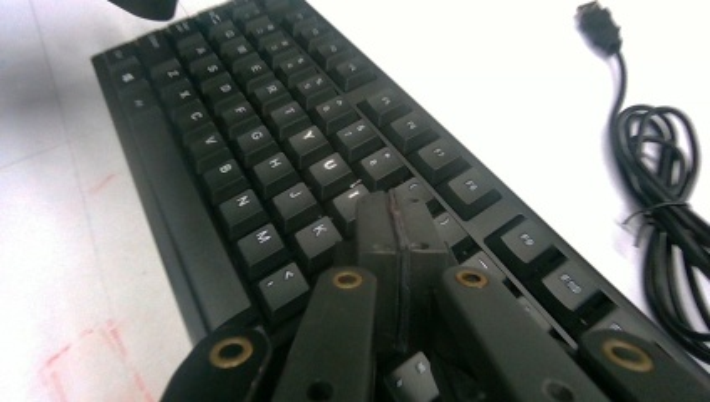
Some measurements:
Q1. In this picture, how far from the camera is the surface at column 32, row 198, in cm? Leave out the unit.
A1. 17

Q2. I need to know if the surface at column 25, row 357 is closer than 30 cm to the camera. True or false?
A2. true

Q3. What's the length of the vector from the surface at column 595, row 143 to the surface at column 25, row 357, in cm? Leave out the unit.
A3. 26

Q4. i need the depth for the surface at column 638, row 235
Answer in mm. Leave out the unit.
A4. 151

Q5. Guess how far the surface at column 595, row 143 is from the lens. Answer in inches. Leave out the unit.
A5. 7

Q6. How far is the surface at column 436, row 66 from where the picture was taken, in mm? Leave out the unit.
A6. 211

